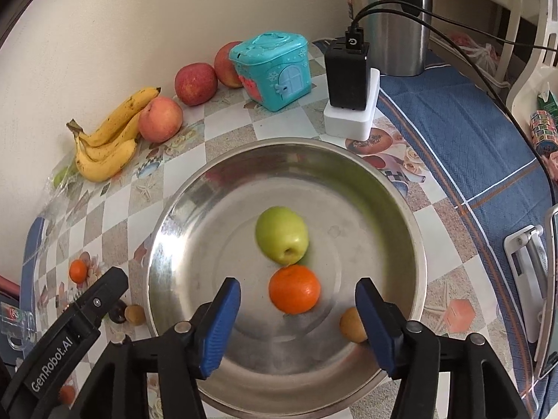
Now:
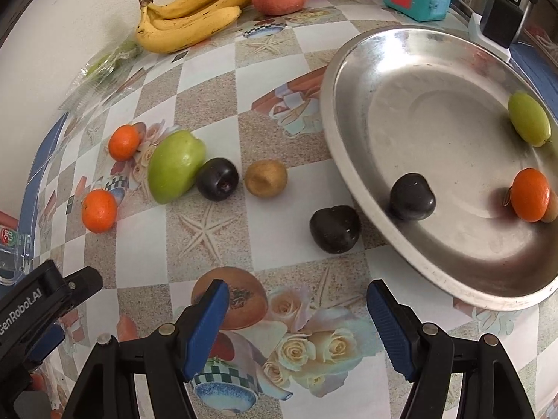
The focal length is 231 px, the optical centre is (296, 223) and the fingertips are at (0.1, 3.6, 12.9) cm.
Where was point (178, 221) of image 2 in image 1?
[109, 328]
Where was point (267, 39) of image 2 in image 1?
[147, 181]
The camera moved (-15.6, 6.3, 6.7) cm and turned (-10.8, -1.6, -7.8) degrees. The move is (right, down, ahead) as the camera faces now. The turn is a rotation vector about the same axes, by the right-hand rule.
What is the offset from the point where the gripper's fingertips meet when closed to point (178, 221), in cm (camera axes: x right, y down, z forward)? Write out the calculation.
Match in image 1: (109, 328)
Lens distortion: too large to triangulate
Depth ≈ 15.4 cm
Right of the camera ≈ -8.6 cm
Down from the camera ≈ -0.1 cm
Offset = (right, down, depth) - fingertips = (-8.6, -0.1, 15.4) - (0.1, 3.6, 12.9) = (-8.7, -3.7, 2.5) cm
Between the fingers? no
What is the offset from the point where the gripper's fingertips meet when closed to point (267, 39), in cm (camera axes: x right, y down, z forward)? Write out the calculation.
Match in image 1: (147, 181)
Lens distortion: too large to triangulate
Depth ≈ 19.1 cm
Right of the camera ≈ -3.1 cm
Down from the camera ≈ -19.9 cm
Offset = (right, down, depth) - fingertips = (-3.1, -19.9, 19.1) - (0.1, 3.6, 12.9) = (-3.2, -23.5, 6.2) cm
Between the fingers? no
